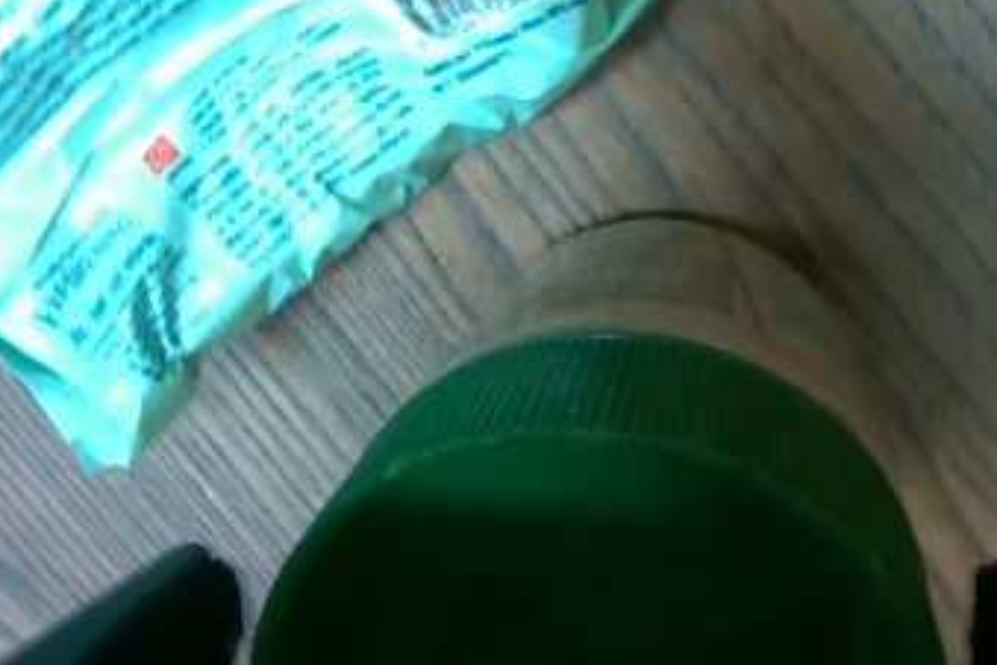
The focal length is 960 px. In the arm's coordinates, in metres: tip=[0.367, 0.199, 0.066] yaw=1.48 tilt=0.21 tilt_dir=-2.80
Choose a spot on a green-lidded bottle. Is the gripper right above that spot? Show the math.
Green-lidded bottle: pixel (598, 595)
Going straight down, the gripper lands at: (624, 602)
Offset right in the image ≈ -0.001 m
Offset up in the image ≈ 0.009 m
Image right, in the arm's axes = (cos(yaw), sin(yaw)) = (cos(1.48), sin(1.48)) = (0.091, 0.996)
Image up, in the arm's axes = (-sin(yaw), cos(yaw)) = (-0.996, 0.091)
Move = offset right × image right + offset up × image up = -0.001 × (0.091, 0.996) + 0.009 × (-0.996, 0.091) = (-0.009, 0.000) m
Goal = tip + move = (0.367, 0.199) + (-0.009, 0.000) = (0.358, 0.199) m
Length of the move = √((-0.009)² + 0.000²) = 0.009 m
Lined up (within 0.02 m)? 0.009 < 0.02, so yes
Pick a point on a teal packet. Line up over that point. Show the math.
Teal packet: pixel (304, 4)
Going straight down, the gripper lands at: (624, 602)
Offset right in the image ≈ -0.049 m
Offset up in the image ≈ 0.058 m
Image right, in the arm's axes = (cos(yaw), sin(yaw)) = (cos(1.48), sin(1.48)) = (0.091, 0.996)
Image up, in the arm's axes = (-sin(yaw), cos(yaw)) = (-0.996, 0.091)
Move = offset right × image right + offset up × image up = -0.049 × (0.091, 0.996) + 0.058 × (-0.996, 0.091) = (-0.062, -0.044) m
Goal = tip + move = (0.367, 0.199) + (-0.062, -0.044) = (0.305, 0.155) m
Length of the move = √((-0.062)² + (-0.044)²) = 0.076 m
Already lined up (within 0.02 m)? 0.076 ≥ 0.02, so no
